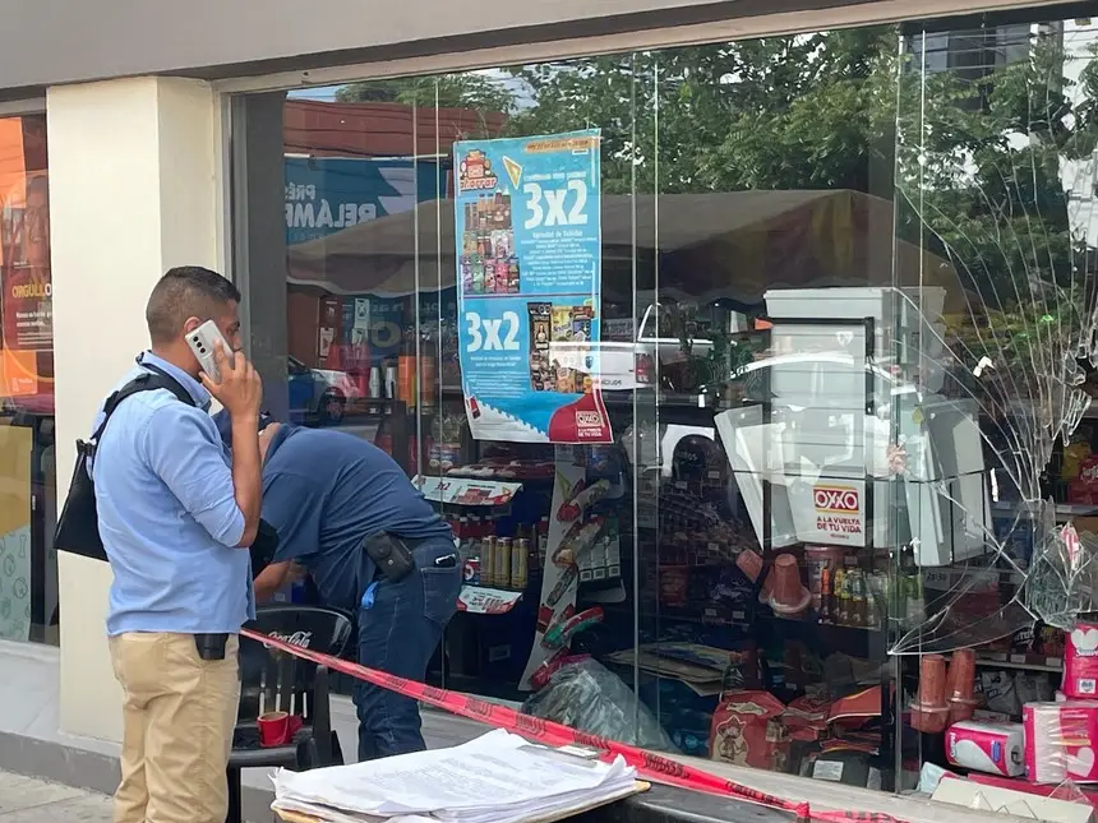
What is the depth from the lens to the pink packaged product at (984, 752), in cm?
559.0
